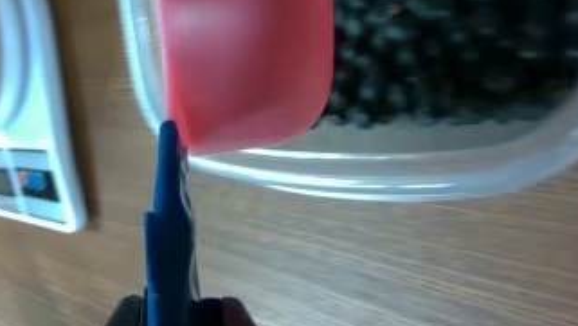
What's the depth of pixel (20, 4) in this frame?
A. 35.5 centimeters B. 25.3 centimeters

A

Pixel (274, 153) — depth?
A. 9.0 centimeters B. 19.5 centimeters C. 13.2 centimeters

B

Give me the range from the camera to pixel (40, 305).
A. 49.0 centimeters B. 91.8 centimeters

A

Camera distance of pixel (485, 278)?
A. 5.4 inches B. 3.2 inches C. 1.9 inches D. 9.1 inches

D

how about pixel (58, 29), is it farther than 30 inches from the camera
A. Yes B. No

B

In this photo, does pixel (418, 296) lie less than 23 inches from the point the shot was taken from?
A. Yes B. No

A

